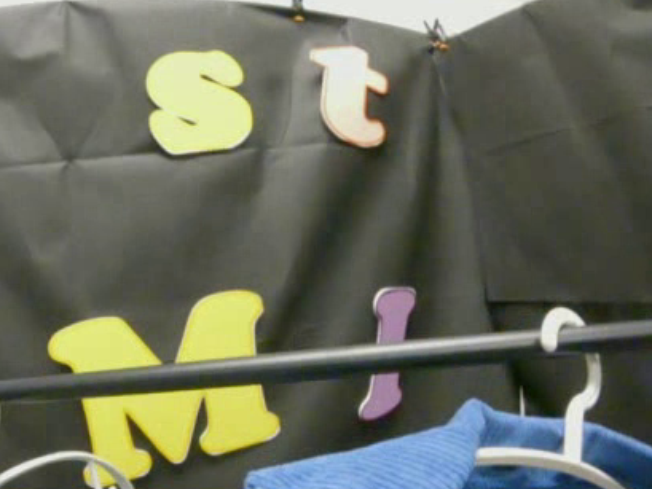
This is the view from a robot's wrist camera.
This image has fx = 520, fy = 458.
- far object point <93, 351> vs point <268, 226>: point <268, 226>
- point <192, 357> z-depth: 693 millimeters
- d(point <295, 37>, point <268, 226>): 441 millimeters
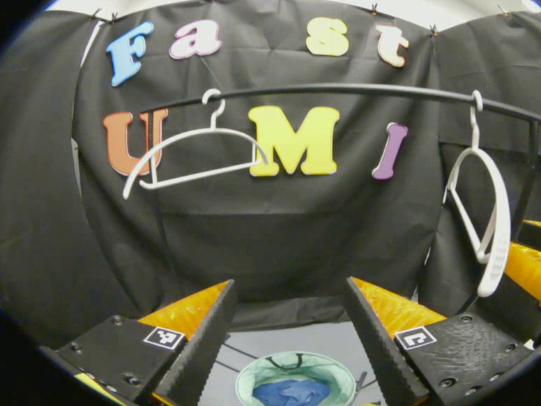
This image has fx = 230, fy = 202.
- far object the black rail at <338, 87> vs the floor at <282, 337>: the floor
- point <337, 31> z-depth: 582 millimeters
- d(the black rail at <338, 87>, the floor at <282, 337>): 1323 millimeters
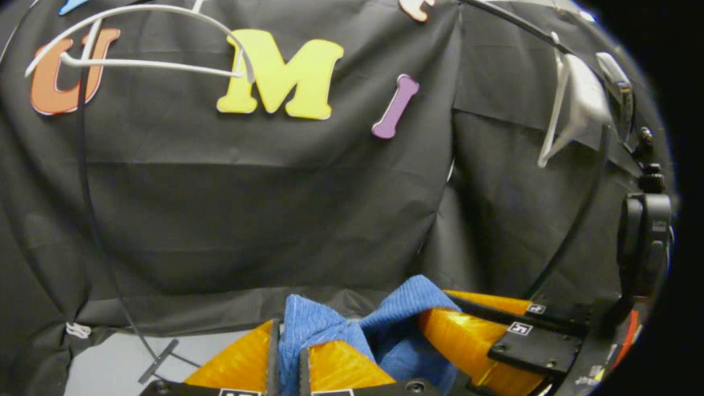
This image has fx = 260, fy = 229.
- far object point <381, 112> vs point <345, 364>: point <381, 112>
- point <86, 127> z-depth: 345 millimeters
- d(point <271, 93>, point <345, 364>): 658 millimeters
